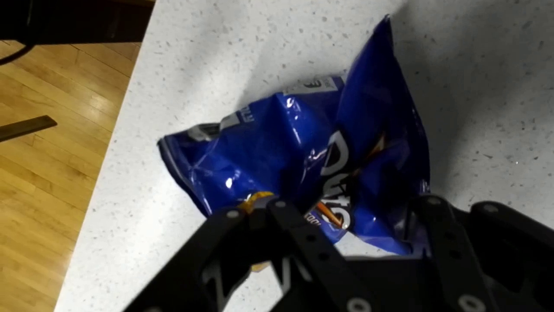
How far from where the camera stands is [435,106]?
18.8cm

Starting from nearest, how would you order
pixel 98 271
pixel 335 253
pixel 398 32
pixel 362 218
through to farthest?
pixel 335 253 < pixel 362 218 < pixel 398 32 < pixel 98 271

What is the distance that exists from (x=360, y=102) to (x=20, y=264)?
6.579 ft

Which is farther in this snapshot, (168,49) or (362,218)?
(168,49)

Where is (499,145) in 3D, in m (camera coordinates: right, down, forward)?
(0.132, -0.007, 0.191)

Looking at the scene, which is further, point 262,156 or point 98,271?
point 98,271

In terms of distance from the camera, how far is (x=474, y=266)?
0.084 m

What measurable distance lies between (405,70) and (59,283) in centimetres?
192.7

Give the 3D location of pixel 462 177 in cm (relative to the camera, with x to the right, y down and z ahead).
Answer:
(11.6, 1.3, 20.1)

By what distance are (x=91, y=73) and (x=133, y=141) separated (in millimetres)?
1156

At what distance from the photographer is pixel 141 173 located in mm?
230

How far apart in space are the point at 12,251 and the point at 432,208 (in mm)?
2002

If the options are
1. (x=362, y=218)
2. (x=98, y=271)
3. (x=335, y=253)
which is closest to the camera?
(x=335, y=253)

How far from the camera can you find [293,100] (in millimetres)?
164

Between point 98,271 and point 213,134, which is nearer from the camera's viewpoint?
point 213,134

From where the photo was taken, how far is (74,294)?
0.282 m

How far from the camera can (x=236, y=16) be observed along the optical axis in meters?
0.184

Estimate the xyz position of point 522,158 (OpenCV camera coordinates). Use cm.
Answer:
(14.6, 0.1, 19.1)

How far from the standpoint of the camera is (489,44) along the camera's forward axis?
0.566ft

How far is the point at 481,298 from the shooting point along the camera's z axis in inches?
2.82

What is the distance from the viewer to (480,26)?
170mm

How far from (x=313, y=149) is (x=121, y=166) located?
151 mm
